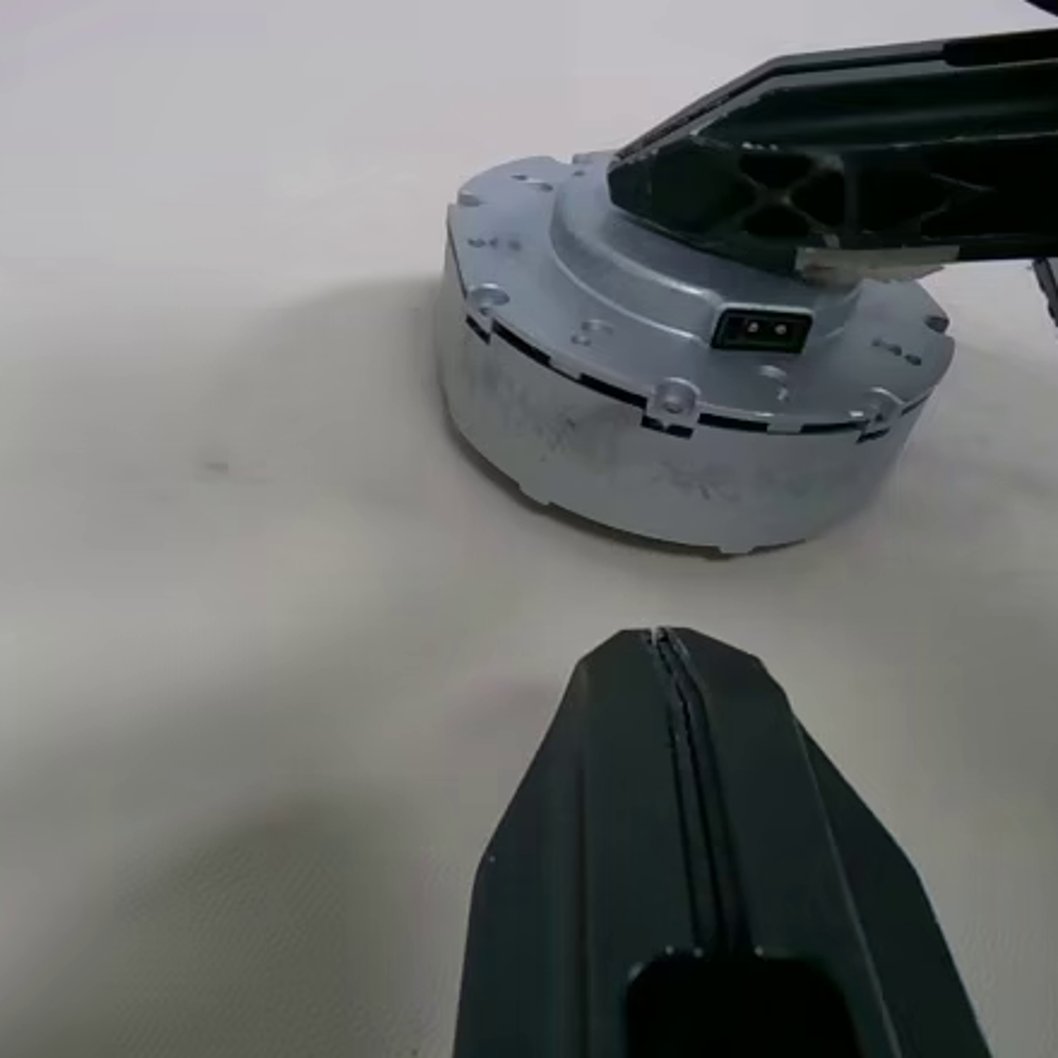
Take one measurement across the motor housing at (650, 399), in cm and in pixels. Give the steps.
Real span ≈ 4.9 cm
Endpoints: (597, 523), (713, 256)
Span in pixels = √((713 - 597)² + (523 - 256)²) = 291 px
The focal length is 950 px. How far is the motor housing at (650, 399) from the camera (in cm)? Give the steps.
Depth = focal length · real span / span in pixels = 950 · 4.9 / 291 = 16.0 cm
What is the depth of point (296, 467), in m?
0.168
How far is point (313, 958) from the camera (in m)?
0.107
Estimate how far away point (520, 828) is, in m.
0.069
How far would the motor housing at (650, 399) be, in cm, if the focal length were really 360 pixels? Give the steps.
Depth = focal length · real span / span in pixels = 360 · 4.9 / 291 = 6.1 cm
